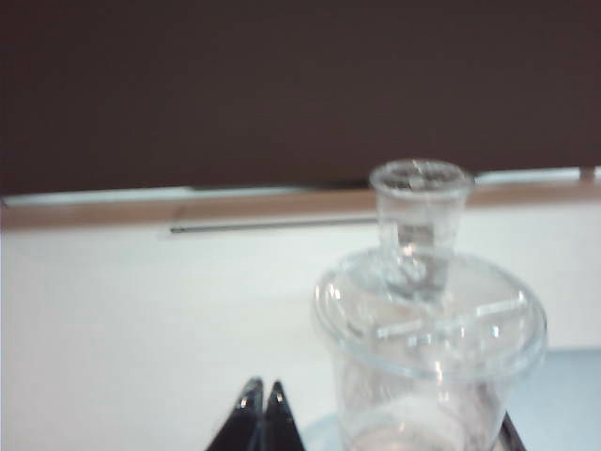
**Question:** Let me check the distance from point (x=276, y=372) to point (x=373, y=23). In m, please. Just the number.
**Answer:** 0.493

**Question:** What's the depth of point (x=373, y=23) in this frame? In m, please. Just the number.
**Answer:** 0.603

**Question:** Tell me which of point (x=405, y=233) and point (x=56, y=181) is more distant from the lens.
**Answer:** point (x=56, y=181)

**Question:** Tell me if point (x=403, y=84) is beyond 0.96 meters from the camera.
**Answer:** no

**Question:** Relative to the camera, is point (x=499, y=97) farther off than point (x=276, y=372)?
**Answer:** yes

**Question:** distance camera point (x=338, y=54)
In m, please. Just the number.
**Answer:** 0.622

